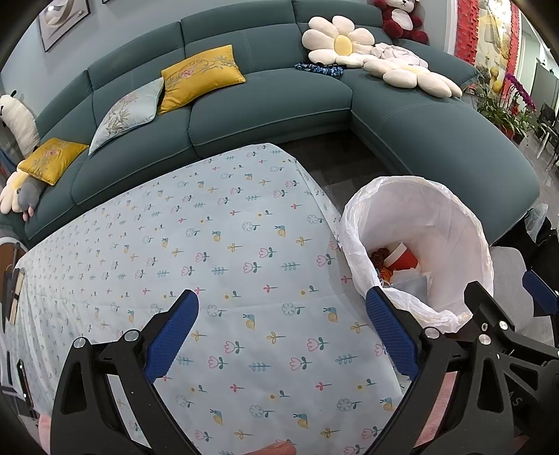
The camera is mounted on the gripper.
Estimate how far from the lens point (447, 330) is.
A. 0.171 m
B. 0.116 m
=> A
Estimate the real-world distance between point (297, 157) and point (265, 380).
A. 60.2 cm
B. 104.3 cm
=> B
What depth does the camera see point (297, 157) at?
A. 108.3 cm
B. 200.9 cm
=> A
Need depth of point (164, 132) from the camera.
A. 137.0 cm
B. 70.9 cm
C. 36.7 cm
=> B
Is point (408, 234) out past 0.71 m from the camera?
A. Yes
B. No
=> B
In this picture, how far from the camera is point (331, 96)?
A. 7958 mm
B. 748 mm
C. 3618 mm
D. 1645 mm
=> B
